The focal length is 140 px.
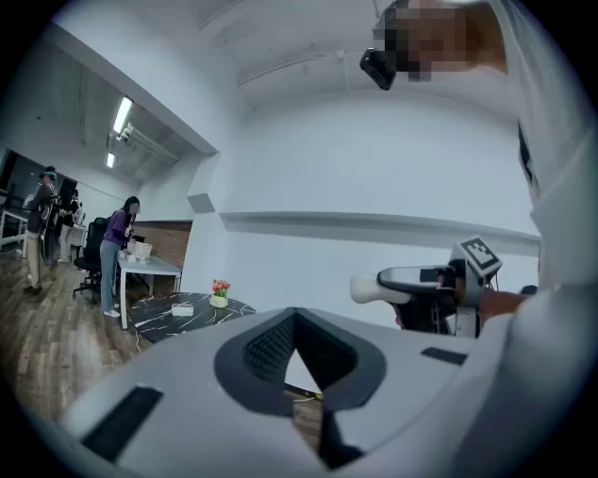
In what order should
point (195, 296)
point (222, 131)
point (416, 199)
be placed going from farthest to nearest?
point (222, 131), point (195, 296), point (416, 199)

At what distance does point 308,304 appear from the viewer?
3.250 feet

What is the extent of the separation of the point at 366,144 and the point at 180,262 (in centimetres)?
254.9

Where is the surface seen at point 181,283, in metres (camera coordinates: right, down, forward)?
(-1.278, 0.487, 1.252)

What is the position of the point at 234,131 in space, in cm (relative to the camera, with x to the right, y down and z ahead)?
(-77.2, -129.4, 137.6)

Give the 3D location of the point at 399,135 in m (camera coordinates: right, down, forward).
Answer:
(0.824, -0.848, 0.867)

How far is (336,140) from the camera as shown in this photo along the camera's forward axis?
103.0 cm

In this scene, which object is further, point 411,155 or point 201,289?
point 201,289

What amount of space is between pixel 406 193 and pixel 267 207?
3.303 ft

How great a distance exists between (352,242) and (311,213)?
35.9 cm

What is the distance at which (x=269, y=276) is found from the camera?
1.138 metres

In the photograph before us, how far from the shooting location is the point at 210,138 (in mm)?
1125

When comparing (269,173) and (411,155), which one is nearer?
(411,155)

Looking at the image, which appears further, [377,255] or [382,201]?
[377,255]

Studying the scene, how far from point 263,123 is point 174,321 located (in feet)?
6.630

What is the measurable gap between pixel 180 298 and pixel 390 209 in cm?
155.9

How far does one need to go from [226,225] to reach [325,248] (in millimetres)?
1047

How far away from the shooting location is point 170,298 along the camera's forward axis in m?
0.751

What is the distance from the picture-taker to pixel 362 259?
3.077 feet

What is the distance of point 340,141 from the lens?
1.017 metres

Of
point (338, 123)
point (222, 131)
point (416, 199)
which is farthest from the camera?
point (222, 131)

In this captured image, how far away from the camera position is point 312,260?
3.456 ft

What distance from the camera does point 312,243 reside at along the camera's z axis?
1.080m
